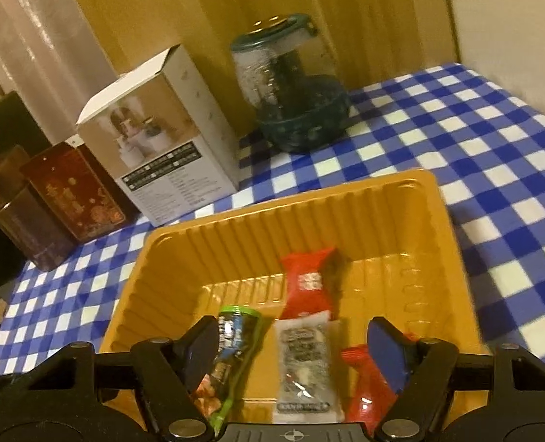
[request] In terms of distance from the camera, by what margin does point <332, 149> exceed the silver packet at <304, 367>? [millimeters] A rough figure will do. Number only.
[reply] 212
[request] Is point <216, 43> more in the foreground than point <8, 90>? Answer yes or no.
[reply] yes
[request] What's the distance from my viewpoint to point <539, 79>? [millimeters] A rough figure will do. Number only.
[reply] 324
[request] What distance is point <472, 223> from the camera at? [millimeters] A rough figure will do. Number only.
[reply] 283
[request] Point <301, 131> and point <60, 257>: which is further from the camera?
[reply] point <60, 257>
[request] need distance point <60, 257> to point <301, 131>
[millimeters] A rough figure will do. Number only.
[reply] 426
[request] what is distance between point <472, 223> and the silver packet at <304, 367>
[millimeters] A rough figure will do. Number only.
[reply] 189
